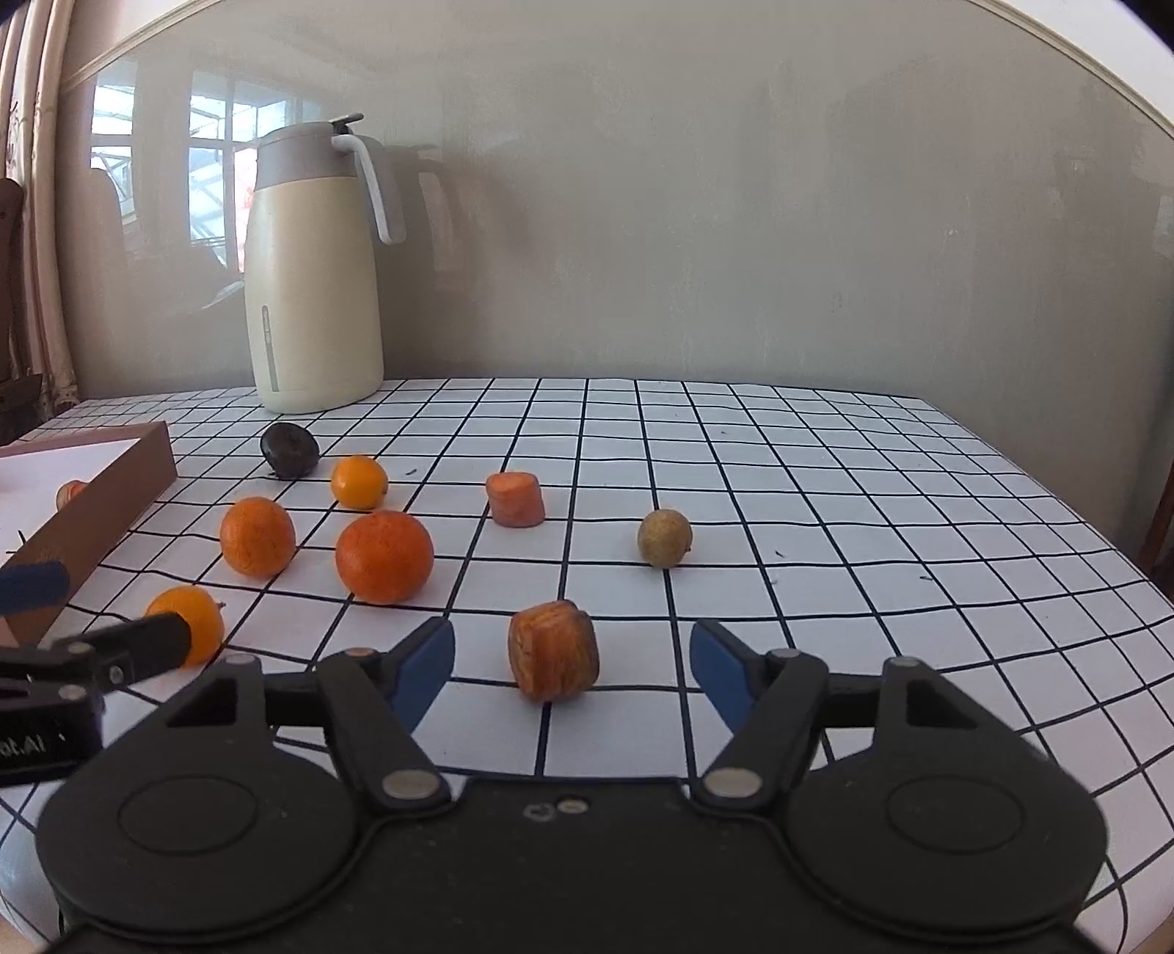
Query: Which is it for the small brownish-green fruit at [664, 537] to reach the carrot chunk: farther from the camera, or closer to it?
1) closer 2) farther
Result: 1
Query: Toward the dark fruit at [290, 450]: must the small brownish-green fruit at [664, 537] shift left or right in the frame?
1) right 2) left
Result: 2
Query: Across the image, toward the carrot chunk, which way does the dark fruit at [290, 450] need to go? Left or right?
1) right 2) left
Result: 1
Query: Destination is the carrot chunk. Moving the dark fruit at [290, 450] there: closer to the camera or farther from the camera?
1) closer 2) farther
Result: 1
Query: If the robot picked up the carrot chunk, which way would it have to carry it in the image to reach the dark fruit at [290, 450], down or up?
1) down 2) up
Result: 2
